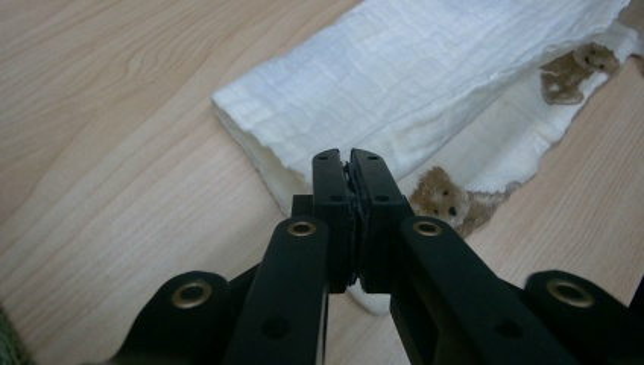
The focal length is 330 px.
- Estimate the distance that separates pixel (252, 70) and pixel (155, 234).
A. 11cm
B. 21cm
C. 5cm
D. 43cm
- A
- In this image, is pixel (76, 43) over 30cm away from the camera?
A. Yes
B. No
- B
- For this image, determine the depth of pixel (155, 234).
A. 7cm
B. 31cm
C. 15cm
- C
